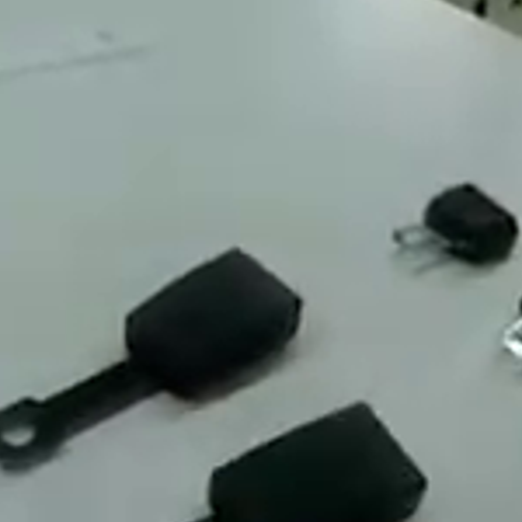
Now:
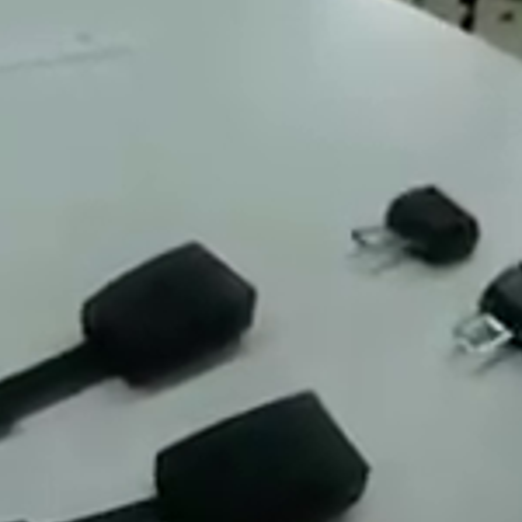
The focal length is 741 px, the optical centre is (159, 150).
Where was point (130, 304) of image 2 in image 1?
[174, 316]
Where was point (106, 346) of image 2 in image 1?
[151, 360]
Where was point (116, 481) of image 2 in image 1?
[169, 503]
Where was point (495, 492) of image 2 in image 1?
out of view
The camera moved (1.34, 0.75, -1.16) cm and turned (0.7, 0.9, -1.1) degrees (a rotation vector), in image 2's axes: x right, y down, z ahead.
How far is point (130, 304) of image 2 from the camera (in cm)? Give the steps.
In image 1: (174, 316)
Lens distortion: small
Corrected for the turn = (174, 316) rotated by (-0.7, -0.9, 1.1) degrees = (159, 326)
Shift in x = 159 - 130 = 29 px
Pixels from centre = 159 - 159 = 0 px
Depth = (focal length * move right - pixels from centre * move ahead) / shift = (741 * 1.34 - 0 * (-1.16)) / 29 = (992.94 - 0) / 29 = 992.94 / 29 = 34.2 cm
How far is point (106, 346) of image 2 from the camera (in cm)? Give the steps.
In image 1: (151, 360)
Lens distortion: too large to triangulate
Depth by eye ≈ 32.4 cm
